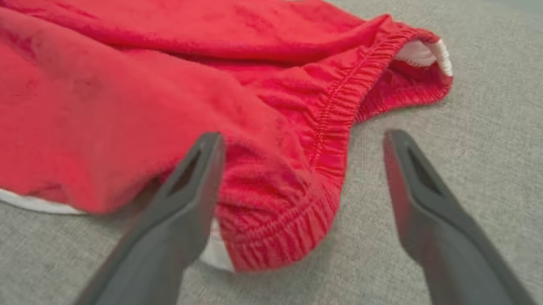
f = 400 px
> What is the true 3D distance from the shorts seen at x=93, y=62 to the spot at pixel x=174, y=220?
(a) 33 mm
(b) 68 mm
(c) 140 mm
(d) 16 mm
c
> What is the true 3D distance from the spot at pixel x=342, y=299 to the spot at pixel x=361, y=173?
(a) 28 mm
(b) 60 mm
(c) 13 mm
b
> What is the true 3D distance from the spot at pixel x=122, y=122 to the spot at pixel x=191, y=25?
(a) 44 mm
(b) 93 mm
b
